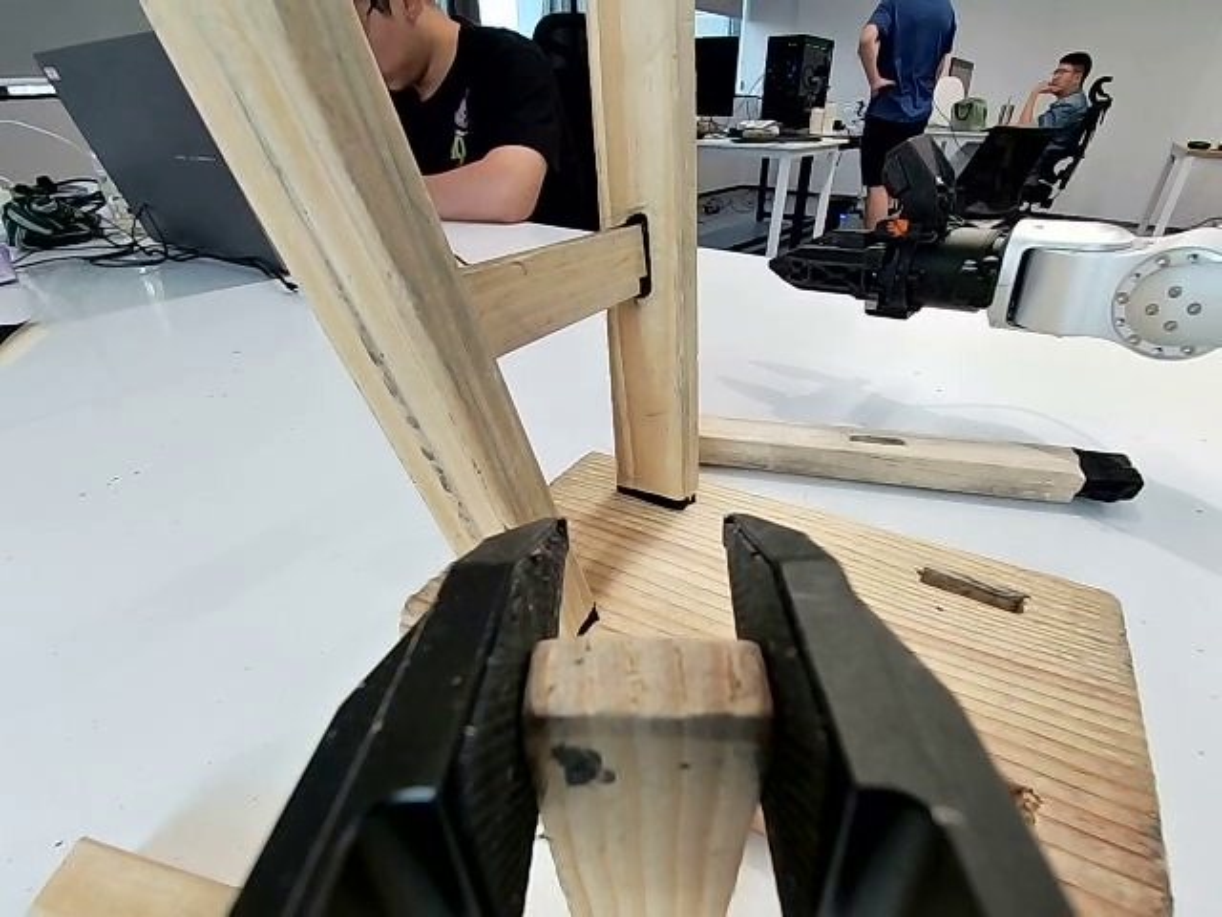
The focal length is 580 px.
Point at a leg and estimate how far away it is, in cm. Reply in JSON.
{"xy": [316, 128], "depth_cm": 10.1}
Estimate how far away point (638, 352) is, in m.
0.23
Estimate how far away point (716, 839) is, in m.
0.08
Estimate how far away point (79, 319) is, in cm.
49.1
